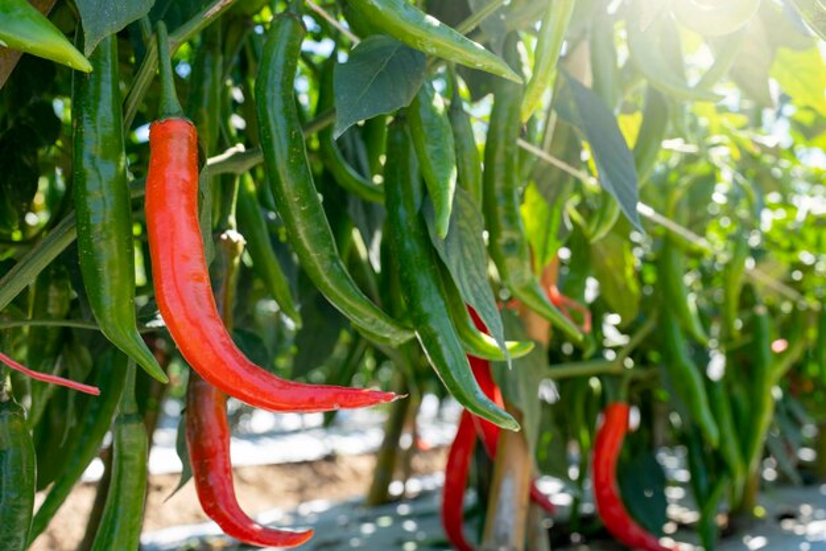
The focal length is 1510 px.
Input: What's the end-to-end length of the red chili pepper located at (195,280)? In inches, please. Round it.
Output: 6 in
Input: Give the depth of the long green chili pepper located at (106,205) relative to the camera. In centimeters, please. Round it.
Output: 58 cm
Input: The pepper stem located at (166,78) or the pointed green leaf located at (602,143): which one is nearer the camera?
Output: The pepper stem
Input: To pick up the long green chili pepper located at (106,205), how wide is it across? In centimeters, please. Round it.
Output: 2 cm
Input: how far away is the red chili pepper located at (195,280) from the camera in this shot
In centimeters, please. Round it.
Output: 56 cm
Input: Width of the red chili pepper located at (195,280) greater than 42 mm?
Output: No
